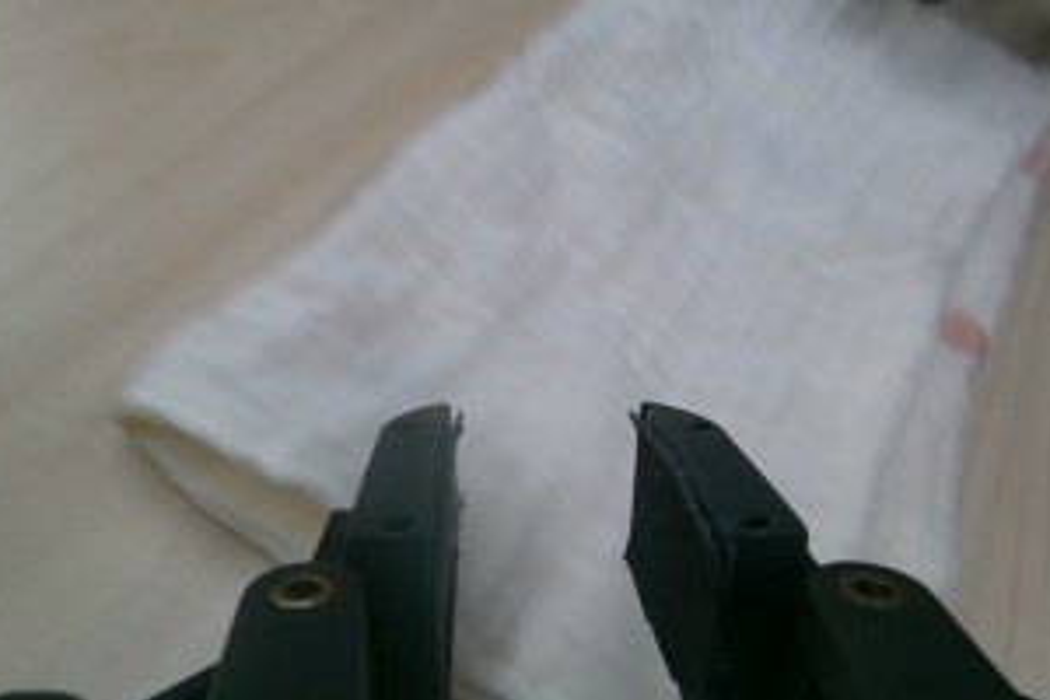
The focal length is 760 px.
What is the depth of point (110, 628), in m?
0.12
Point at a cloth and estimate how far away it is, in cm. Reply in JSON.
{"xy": [698, 225], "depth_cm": 19.4}
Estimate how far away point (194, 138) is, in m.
0.18
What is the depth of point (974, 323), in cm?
20.0
